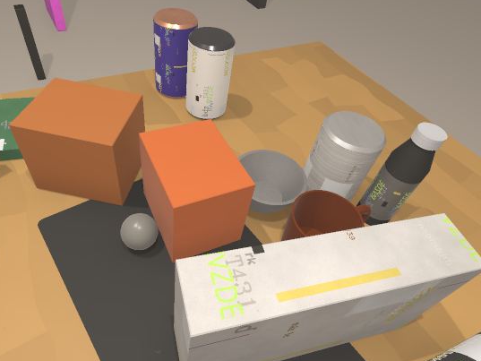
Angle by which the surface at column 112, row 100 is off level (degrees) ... 0°
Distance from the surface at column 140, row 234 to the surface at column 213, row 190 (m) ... 0.096 metres
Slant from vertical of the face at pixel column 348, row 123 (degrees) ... 90°
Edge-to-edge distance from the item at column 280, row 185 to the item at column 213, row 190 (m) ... 0.011 metres
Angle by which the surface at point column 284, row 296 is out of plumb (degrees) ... 90°
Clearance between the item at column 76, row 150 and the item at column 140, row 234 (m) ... 0.037 metres
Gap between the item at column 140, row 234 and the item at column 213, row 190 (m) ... 0.004 metres
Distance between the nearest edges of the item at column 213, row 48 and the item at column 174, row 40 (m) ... 0.009 metres
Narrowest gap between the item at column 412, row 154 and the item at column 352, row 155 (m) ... 0.010 metres
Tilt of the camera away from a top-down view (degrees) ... 44°
